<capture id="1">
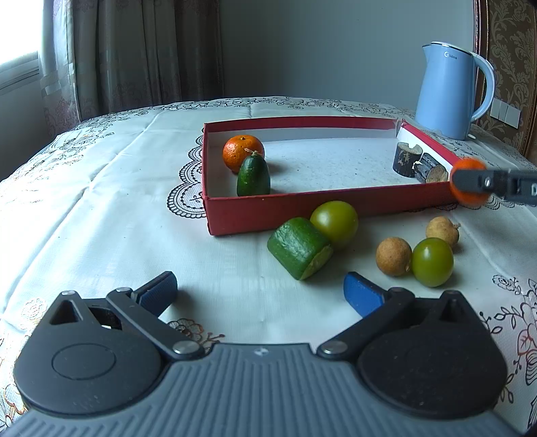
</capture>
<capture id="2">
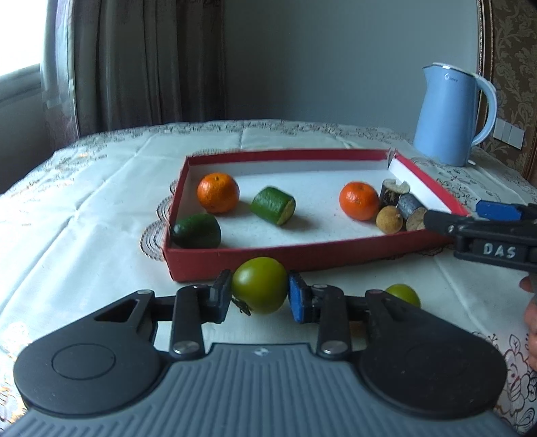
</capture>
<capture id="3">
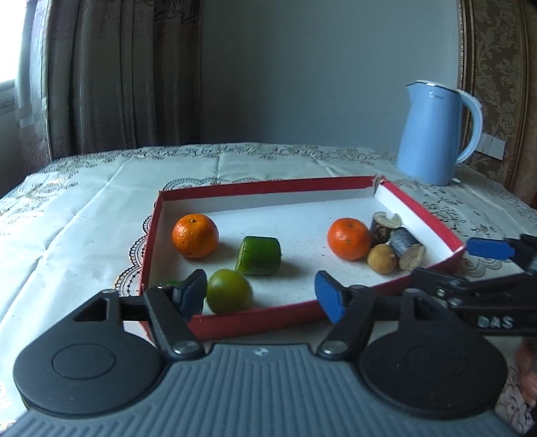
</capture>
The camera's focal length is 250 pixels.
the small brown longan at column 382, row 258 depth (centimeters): 21.6
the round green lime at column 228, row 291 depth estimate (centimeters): 16.3
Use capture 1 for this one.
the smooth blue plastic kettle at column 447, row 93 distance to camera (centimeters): 41.6
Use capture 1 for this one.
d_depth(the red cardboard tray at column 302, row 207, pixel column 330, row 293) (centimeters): 3.3
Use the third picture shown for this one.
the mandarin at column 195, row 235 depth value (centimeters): 21.4
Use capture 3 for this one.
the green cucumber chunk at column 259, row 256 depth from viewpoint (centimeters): 20.4
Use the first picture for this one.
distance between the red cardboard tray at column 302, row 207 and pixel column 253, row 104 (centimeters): 41.3
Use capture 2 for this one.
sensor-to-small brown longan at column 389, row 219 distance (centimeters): 22.9
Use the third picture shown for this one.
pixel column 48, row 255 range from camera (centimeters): 20.1
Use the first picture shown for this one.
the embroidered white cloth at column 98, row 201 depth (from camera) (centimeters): 22.1
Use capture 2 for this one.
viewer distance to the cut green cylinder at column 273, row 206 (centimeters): 23.0
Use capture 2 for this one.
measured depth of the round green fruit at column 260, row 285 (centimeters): 12.5
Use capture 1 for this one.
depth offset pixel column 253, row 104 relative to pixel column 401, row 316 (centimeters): 43.6
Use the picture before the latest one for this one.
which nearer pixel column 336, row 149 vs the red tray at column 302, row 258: red tray at column 302, row 258
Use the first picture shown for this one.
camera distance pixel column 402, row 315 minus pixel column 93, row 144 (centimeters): -28.7
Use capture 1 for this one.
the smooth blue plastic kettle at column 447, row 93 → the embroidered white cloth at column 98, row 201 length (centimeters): 67.5
